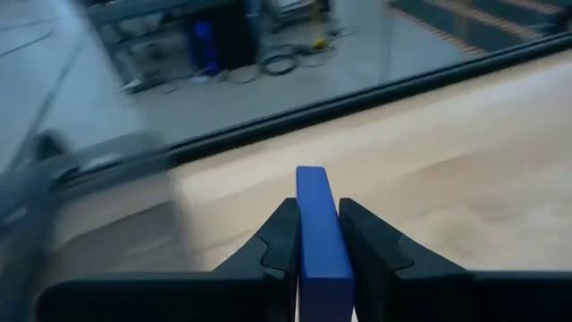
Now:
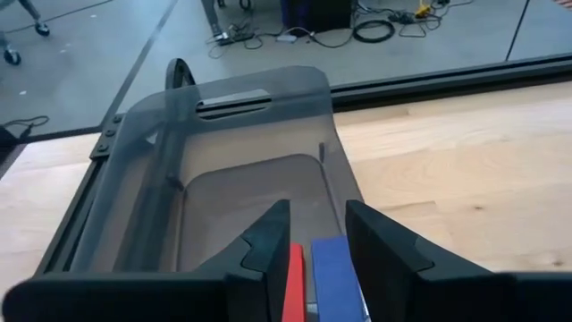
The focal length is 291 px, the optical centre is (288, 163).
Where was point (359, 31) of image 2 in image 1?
[266, 66]
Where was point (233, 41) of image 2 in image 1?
[144, 88]
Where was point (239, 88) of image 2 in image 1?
[92, 158]
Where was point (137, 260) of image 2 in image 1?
out of view
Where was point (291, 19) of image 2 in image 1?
[200, 61]
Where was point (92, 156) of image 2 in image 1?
out of view
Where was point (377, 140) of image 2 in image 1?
[233, 178]
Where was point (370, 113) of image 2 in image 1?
[229, 155]
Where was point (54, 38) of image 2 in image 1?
out of view
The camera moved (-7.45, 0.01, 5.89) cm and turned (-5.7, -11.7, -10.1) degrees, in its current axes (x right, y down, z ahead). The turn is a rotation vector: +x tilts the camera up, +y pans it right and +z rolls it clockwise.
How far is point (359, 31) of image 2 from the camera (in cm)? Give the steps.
Match in image 1: (266, 66)
Lens distortion: small
Without the rotation = (266, 66) rotated by (5.7, 11.7, 10.1) degrees = (347, 34)
Shift in x = 347 - 359 = -12 px
Pixels from centre = 347 - 288 = 59 px
Depth = (focal length × move right - pixels from centre × move ahead) / shift = (291 × (-7.45) - 59 × 5.89) / (-12) = (-2167.95 - 347.51) / (-12) = -2515.46 / (-12) = 209.6 cm
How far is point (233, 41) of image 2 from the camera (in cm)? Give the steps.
Match in image 1: (144, 88)
Lens distortion: small
Without the rotation = (144, 88) rotated by (5.7, 11.7, 10.1) degrees = (225, 44)
Shift in x = 225 - 233 = -8 px, too small to triangulate
Estimated depth ≈ 225.8 cm
